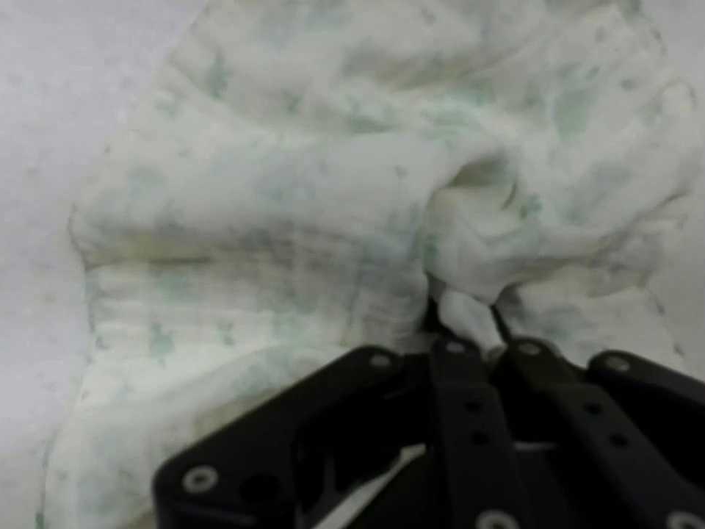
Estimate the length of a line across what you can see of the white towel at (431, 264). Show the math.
Actual size ≈ 17.1 cm
Edge pixels: (83, 264), (657, 264)
Size in the image = 657 - 83 = 574 px
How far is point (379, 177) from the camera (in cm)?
13.7
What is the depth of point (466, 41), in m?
0.14
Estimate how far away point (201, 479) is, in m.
0.09
